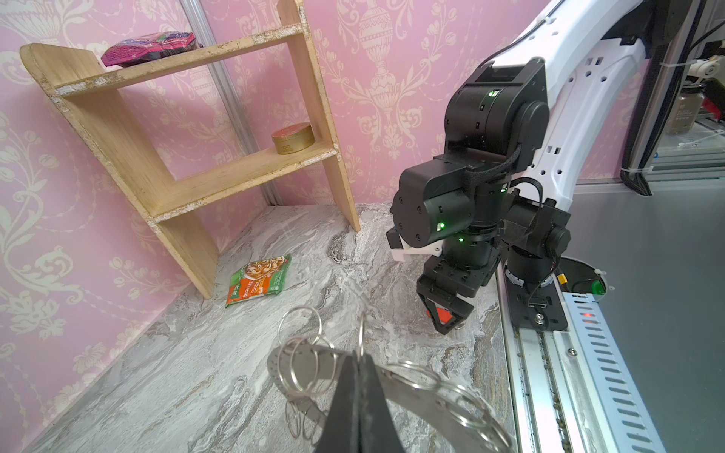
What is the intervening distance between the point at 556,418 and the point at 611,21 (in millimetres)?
400

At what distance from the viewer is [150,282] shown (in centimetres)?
59.6

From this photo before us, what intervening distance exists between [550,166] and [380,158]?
471 mm

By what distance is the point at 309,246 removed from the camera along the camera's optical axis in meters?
0.669

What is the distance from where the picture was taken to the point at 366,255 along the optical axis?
0.590 m

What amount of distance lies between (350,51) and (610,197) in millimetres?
667

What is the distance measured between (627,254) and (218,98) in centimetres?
102.2

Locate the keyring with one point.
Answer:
(415,392)

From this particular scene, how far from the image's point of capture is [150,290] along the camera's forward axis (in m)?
0.596

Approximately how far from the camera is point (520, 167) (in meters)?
0.229

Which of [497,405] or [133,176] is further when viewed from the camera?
[133,176]

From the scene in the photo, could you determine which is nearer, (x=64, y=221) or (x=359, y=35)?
(x=64, y=221)

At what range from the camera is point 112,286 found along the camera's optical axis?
533 mm

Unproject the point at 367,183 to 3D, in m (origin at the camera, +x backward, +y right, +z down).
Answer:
(-0.814, 0.024, -0.117)

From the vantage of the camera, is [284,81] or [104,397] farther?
[284,81]

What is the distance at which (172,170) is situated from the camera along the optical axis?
2.113 feet

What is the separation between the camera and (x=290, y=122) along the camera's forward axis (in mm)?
781

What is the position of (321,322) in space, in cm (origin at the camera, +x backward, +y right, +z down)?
(-47.0, -6.9, 17.3)
